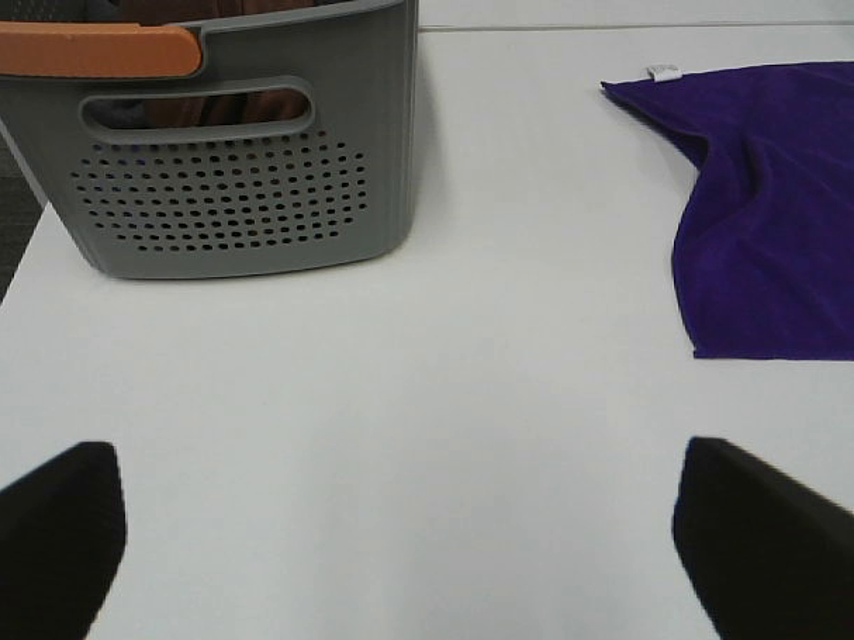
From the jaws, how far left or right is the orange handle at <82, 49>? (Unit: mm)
147 mm to the left, roughly.
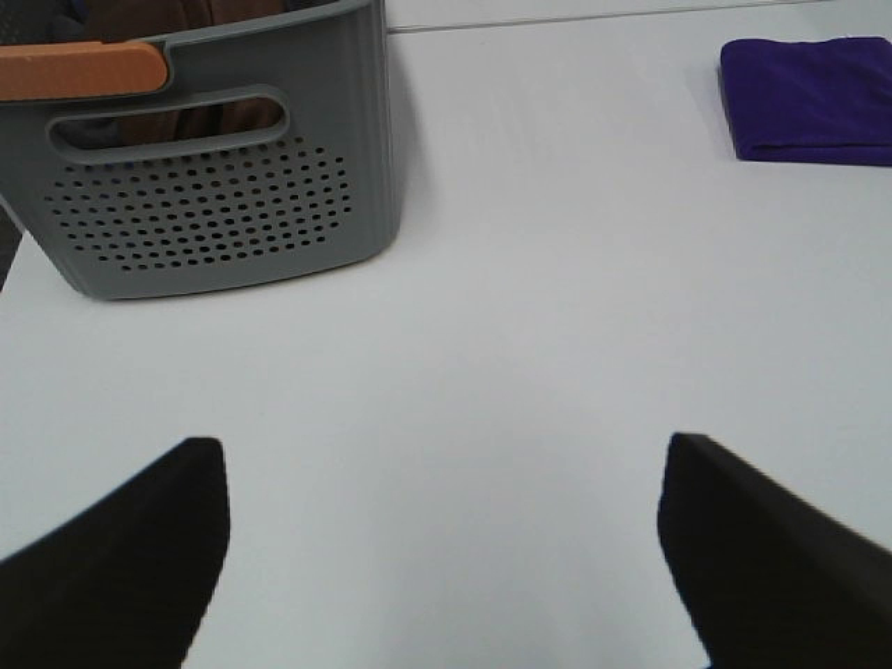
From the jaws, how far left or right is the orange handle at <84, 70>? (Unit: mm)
164 mm to the left, roughly.
